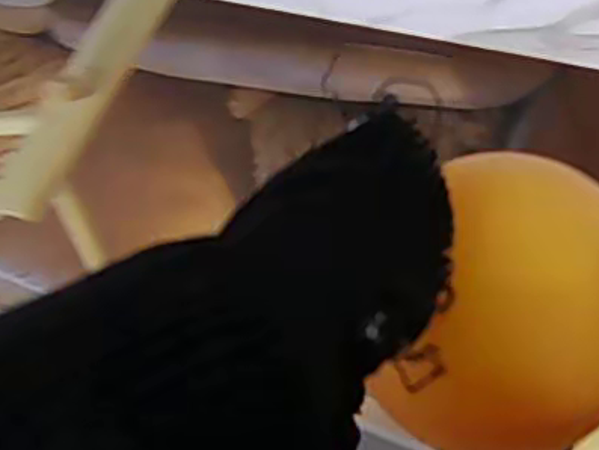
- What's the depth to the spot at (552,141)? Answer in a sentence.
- From the lens, the spot at (552,141) is about 50.9 cm away.
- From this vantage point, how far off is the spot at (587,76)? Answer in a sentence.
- The camera sees the spot at (587,76) at a depth of 51.8 cm.
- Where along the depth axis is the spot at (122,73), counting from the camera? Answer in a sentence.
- The camera depth at the spot at (122,73) is 35.4 cm.
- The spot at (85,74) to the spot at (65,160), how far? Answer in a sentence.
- The Euclidean distance from the spot at (85,74) to the spot at (65,160) measures 3.4 cm.
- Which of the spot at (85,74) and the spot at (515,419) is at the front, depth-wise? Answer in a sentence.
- The spot at (85,74) and the spot at (515,419) differ in depth, and the closer of them is the spot at (515,419).
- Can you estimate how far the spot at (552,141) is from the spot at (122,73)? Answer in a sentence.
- distance from the spot at (122,73) to the spot at (552,141) is roughly 27.6 cm
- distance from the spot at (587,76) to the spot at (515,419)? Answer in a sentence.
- The spot at (515,419) lies at a distance from the spot at (587,76) of about 45.6 cm.
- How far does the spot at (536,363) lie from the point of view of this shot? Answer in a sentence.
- The spot at (536,363) sits 10.3 cm from the camera.
